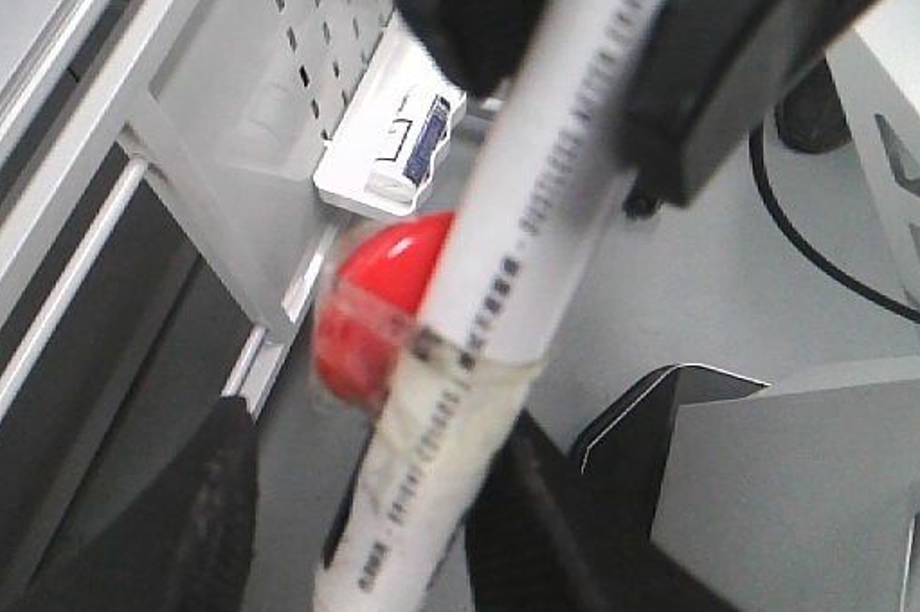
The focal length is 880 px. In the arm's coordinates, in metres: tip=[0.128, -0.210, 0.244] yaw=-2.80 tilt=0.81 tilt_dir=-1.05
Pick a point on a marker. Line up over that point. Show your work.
Marker: at (550, 180)
Where the gripper would land: (361, 460)
Offset right in the picture ≈ 0.023 m
Offset up in the picture ≈ 0.015 m
Picture right, in the arm's axes = (cos(yaw), sin(yaw)) = (cos(-2.80), sin(-2.80)) = (-0.942, -0.335)
Picture up, in the arm's axes = (-sin(yaw), cos(yaw)) = (0.335, -0.942)
Move = offset right × picture right + offset up × picture up = 0.023 × (-0.942, -0.335) + 0.015 × (0.335, -0.942) = (-0.017, -0.022) m
New position = tip + move = (0.128, -0.210) + (-0.017, -0.022) = (0.111, -0.232) m
Length of the move = √((-0.017)² + (-0.022)²) = 0.028 m
Already lined up (within 0.02 m)? 0.028 ≥ 0.02, so no
